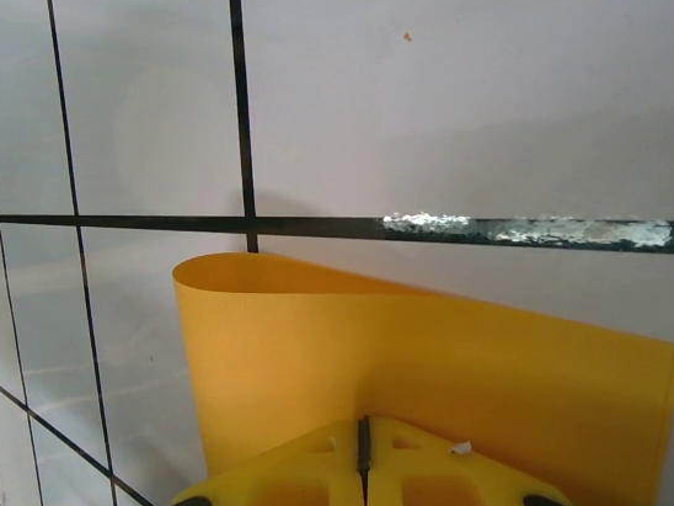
Would you say the sheet at column 454, row 360 sits under 3.5 centimeters away from the camera?
A) No
B) Yes
Answer: A)
Find the distance between point column 428, row 473 and the camera.
A) 14.8 centimeters
B) 6.8 centimeters
Answer: B)
Report the depth difference of point column 153, row 9 with respect to point column 422, row 17.
A) 5.0 centimeters
B) 3.6 centimeters
Answer: A)
please estimate depth for point column 166, row 470
A) 7.6 centimeters
B) 15.6 centimeters
Answer: B)
Point column 241, row 251 and point column 560, row 63: which of them is farther from the lens?
A) point column 241, row 251
B) point column 560, row 63
Answer: A)
Can you measure point column 560, row 63 to the sheet at column 454, row 360?
A) 2.3 centimeters
B) 0.6 centimeters
C) 4.6 centimeters
D) 1.2 centimeters
Answer: C)
